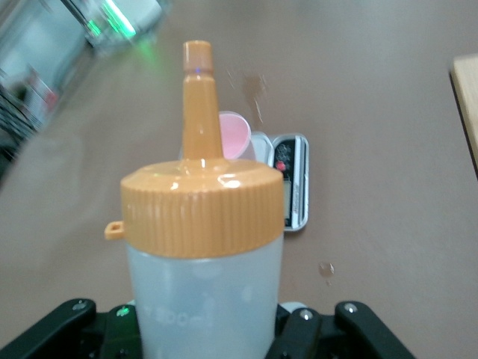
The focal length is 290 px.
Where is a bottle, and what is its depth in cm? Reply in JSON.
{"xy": [202, 226], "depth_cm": 6.4}
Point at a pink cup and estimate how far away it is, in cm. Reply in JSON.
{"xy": [237, 146], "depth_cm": 33.1}
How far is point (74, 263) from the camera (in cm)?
47.8
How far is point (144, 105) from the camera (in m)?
0.622
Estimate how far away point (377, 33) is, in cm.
50.3
